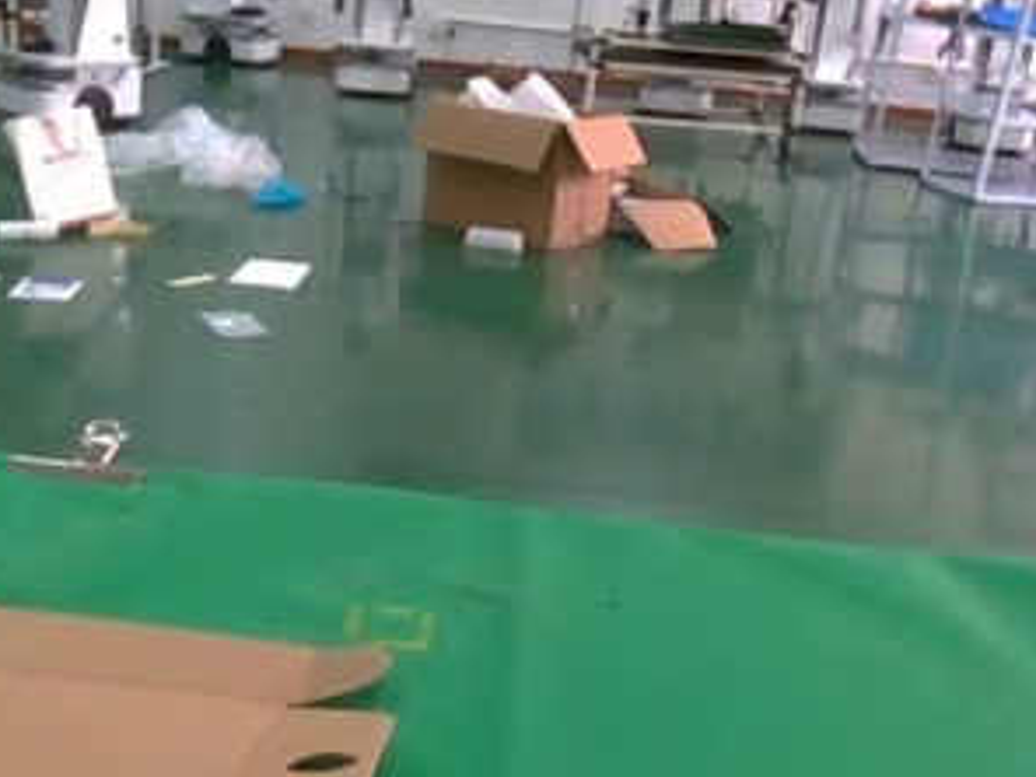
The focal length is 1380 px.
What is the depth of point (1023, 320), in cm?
425.5
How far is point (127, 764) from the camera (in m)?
0.46
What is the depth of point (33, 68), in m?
5.16
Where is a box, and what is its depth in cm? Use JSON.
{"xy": [530, 176], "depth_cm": 407.0}
